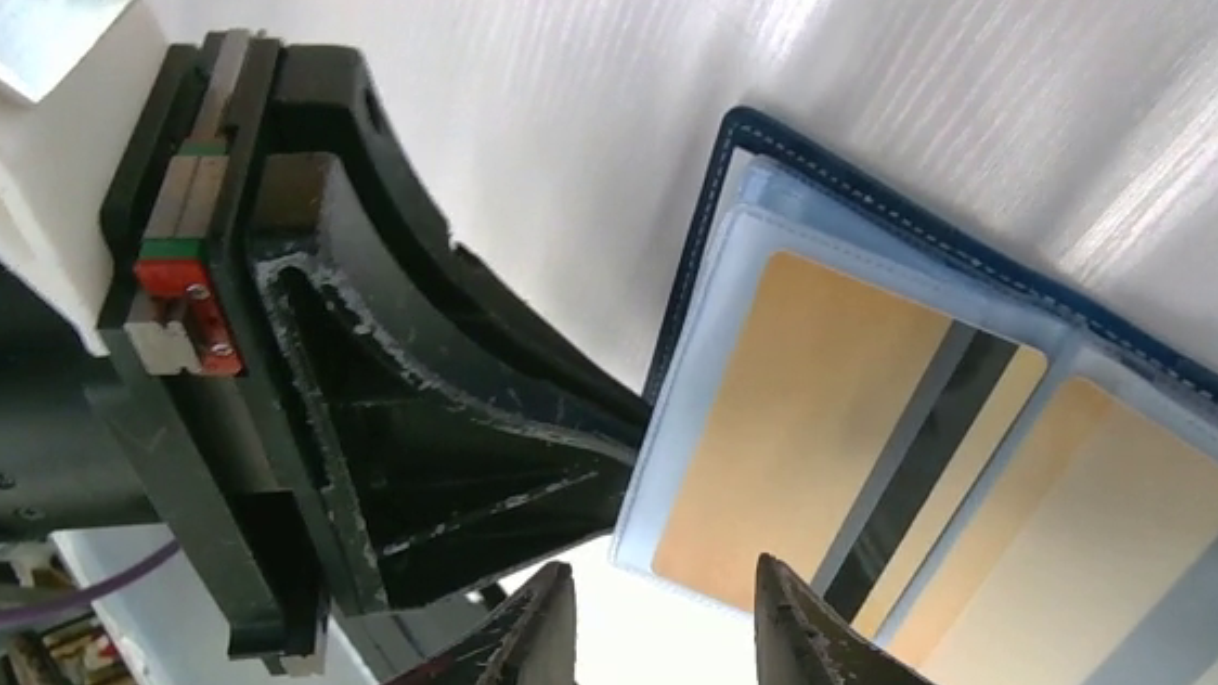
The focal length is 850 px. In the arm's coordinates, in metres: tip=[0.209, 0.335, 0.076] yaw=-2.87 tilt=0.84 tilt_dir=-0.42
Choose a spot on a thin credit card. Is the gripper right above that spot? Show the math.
Thin credit card: at (863, 410)
Where the gripper would land: (802, 501)
Gap right in the image ≈ 0.011 m
Gap up in the image ≈ 0.022 m
Image right, in the arm's axes = (cos(yaw), sin(yaw)) = (cos(-2.87), sin(-2.87)) = (-0.963, -0.268)
Image up, in the arm's axes = (-sin(yaw), cos(yaw)) = (0.268, -0.963)
Move = gap right * image right + gap up * image up = 0.011 * (-0.963, -0.268) + 0.022 * (0.268, -0.963) = (-0.005, -0.024) m
Target = tip + move = (0.209, 0.335) + (-0.005, -0.024) = (0.204, 0.311) m
Distance to move = sqrt((-0.005)^2 + (-0.024)^2) = 0.025 m
Lined up (within 0.02 m)? 0.025 >= 0.02, so no
